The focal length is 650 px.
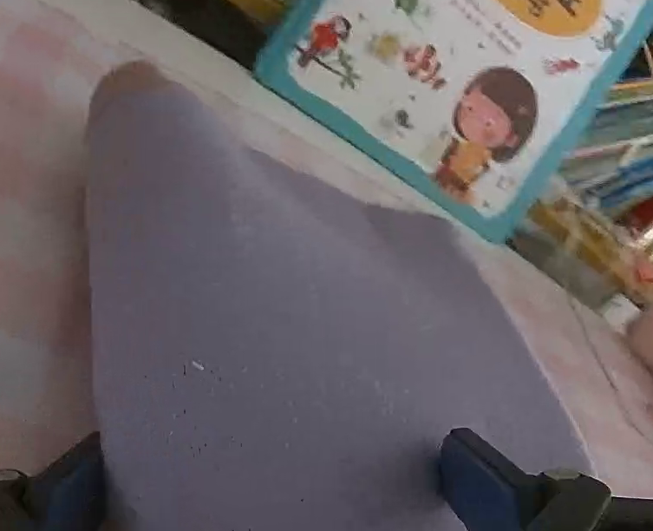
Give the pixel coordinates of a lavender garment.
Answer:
[276,347]

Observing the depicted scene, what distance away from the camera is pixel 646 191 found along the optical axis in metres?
0.648

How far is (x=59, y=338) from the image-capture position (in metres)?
0.176

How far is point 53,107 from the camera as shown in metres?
0.247

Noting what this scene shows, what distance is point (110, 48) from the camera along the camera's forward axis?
0.314 m

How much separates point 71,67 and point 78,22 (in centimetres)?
5.3

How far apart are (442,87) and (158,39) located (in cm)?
20.3

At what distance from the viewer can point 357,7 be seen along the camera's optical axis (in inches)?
16.12

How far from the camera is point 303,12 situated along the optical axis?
40.2 centimetres

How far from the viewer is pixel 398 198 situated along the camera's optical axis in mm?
436

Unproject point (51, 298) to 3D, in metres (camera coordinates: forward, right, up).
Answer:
(0.184, -0.083, -0.010)

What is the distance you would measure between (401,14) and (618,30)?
19.7 cm

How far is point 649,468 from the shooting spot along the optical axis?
0.439 metres

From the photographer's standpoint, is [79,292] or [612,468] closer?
[79,292]

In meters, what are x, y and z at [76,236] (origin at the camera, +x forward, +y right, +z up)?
(0.208, -0.084, 0.010)

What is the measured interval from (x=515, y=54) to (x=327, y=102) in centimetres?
15.1
